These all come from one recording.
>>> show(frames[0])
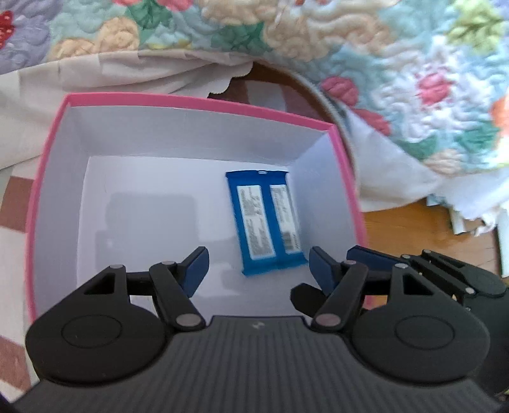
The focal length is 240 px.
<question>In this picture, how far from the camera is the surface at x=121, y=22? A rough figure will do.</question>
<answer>162mm</answer>
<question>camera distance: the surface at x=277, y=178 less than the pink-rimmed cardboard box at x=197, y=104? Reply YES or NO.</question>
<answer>NO</answer>
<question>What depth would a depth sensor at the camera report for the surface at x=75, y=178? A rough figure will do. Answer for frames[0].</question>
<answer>195mm</answer>
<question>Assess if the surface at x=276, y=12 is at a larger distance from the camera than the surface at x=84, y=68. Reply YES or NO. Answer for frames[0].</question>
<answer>NO</answer>
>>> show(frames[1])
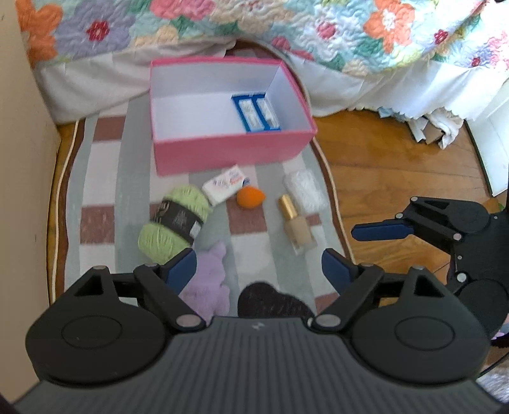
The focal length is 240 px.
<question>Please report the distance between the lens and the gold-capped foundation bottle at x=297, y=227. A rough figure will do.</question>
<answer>406mm</answer>
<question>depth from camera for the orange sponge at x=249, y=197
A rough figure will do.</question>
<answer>401mm</answer>
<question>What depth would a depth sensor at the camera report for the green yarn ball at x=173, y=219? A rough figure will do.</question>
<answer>302mm</answer>
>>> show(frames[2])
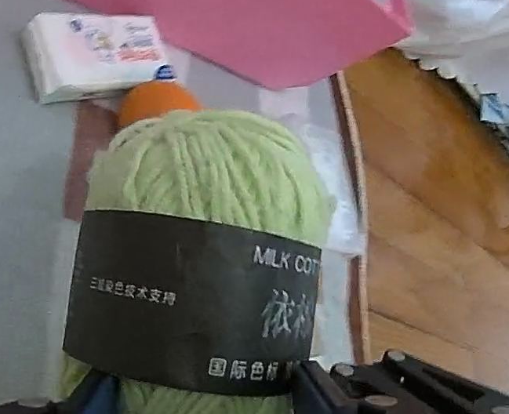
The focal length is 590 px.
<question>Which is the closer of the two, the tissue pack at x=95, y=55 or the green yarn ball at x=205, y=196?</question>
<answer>the green yarn ball</answer>
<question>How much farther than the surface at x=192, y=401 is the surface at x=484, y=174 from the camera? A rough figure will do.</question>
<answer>624mm</answer>
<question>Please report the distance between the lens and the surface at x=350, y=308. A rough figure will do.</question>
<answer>395mm</answer>
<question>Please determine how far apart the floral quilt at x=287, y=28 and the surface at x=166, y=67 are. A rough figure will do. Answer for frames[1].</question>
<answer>249mm</answer>
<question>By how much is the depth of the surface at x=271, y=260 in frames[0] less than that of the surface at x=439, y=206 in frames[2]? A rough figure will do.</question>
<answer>323mm</answer>
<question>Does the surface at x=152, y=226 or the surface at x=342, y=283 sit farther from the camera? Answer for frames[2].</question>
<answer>the surface at x=342, y=283</answer>
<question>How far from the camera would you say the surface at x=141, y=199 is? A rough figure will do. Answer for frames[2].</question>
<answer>125mm</answer>
